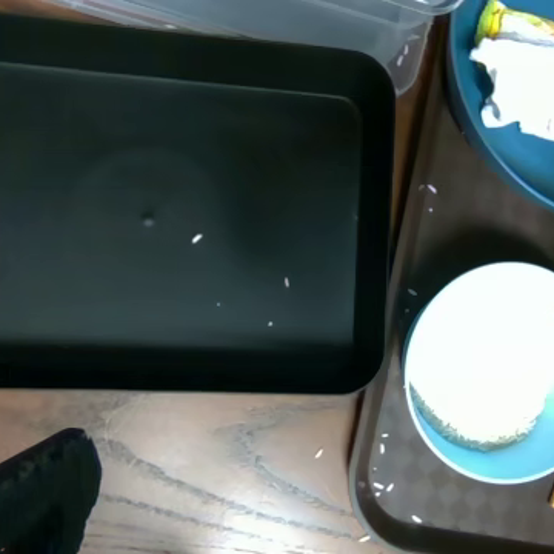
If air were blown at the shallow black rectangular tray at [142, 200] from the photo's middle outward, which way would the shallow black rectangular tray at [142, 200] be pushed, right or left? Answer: Left
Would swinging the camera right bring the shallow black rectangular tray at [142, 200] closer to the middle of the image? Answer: No
